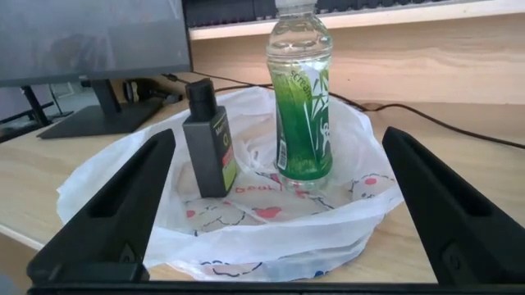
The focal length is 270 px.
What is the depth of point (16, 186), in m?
0.433
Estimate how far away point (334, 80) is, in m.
0.590
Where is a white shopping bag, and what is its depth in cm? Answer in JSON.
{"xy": [98, 177], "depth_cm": 27.3}
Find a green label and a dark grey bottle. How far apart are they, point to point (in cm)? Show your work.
Green label: pixel (301, 90), depth ≈ 27.3 cm
Dark grey bottle: pixel (208, 140), depth ≈ 30.2 cm
Difference in the image plane ≈ 11.1 cm
Depth difference = 30.2 - 27.3 = 2.9 cm
Total distance = √(difference in the image plane² + depth difference²) = √(11.1² + 2.9²) = 11.5 cm
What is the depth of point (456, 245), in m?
0.076
